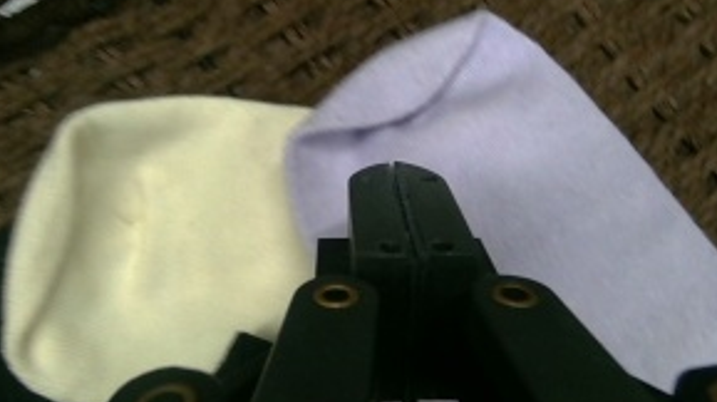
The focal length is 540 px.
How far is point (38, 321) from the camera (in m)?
0.12
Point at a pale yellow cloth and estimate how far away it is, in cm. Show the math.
Pixel: (145, 241)
Edge pixels: (8, 253), (306, 253)
Apparent size = 306 - 8 = 298 px
Actual size ≈ 6.5 cm
Depth = focal length × actual size / apparent size = 540 × 6.5 / 298 = 11.8 cm
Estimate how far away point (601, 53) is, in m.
0.16
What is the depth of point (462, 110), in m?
0.13
